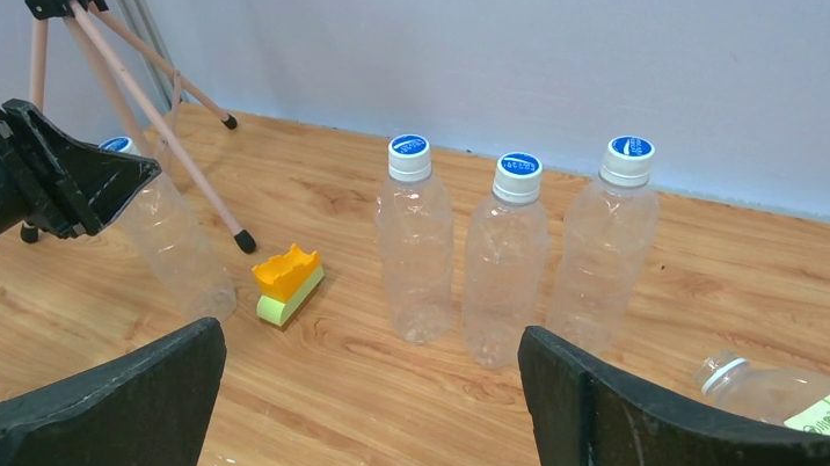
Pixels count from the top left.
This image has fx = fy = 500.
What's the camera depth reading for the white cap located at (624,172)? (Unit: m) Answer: The white cap located at (624,172) has a depth from the camera of 0.326 m.
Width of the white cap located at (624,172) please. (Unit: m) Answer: The width across the white cap located at (624,172) works out to 0.029 m.
